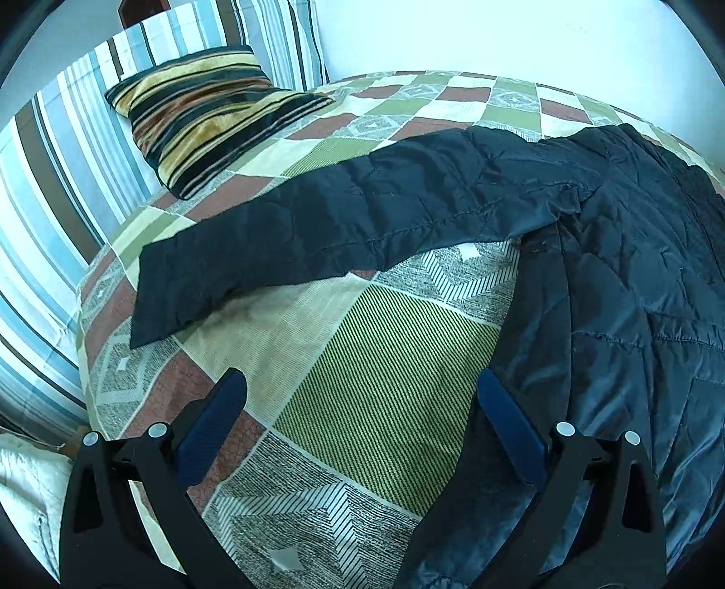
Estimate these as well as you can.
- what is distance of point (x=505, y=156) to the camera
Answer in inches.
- 7.9 inches
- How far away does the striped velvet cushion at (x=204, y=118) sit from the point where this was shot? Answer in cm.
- 38.1 centimeters
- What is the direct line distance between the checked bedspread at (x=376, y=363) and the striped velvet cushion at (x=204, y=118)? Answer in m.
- 0.527 meters
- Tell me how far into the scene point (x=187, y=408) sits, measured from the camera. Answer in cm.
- 7.6 centimeters
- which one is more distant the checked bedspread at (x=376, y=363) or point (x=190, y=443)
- the checked bedspread at (x=376, y=363)
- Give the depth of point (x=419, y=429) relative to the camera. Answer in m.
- 0.116 meters
